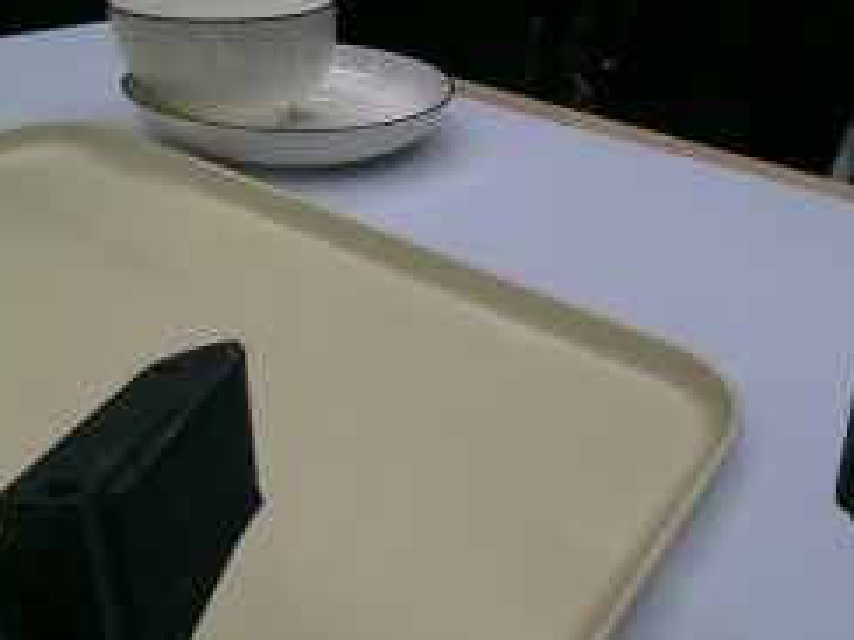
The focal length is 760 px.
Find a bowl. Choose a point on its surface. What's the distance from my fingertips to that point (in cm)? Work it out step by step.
Where the fingertips would meet: at (542, 397), depth: about 11.2 cm
Bowl: at (229, 43), depth: about 35.3 cm
Ahead = object depth - fingertip depth = 35.3 - 11.2 = 24.1 cm
Right of the fingertips: about -12.6 cm
Down from the fingertips: about -15.1 cm
Total distance = sqrt(ahead^2 + right^2 + down^2) = sqrt(24.1^2 + (-12.6)^2 + (-15.1)^2) = 31.1 cm
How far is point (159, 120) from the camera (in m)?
0.371
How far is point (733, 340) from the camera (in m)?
0.287
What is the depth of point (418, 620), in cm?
17.5
